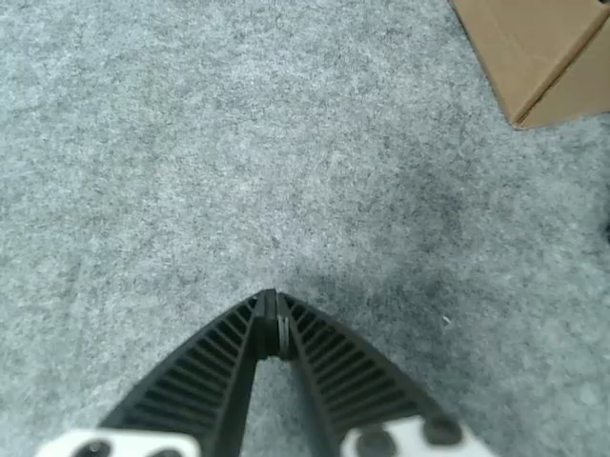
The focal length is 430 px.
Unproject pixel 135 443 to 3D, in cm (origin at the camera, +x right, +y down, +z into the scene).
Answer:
(-2.8, 3.6, 7.2)

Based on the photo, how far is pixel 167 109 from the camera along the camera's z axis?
18.4 cm

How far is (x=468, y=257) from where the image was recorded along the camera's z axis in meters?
0.167

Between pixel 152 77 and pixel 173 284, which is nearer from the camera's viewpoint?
pixel 173 284

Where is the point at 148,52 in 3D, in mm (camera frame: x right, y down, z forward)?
(-69, -79, 194)

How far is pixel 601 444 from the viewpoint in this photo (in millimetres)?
147

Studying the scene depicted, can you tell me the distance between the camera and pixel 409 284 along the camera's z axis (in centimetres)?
16.3

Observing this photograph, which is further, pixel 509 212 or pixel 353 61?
pixel 353 61

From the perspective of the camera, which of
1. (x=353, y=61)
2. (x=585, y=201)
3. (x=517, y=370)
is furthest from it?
(x=353, y=61)

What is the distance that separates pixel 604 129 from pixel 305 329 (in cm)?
16.8

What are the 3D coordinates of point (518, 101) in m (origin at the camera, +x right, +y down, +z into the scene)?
(0.088, -0.052, 0.177)

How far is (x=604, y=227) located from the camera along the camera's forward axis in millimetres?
173

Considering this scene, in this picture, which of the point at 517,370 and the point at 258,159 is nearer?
the point at 517,370

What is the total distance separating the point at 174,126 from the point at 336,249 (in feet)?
0.282

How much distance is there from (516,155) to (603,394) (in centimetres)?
9.7

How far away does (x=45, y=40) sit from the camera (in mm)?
195

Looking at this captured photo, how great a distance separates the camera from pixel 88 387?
147 millimetres

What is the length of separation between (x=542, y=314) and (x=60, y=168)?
195mm

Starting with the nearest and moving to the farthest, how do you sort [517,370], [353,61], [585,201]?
1. [517,370]
2. [585,201]
3. [353,61]

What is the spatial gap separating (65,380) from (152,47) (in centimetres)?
14.3

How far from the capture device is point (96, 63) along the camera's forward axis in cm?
19.1

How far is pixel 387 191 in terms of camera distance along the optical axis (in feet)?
0.574

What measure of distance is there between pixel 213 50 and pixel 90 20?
60 millimetres
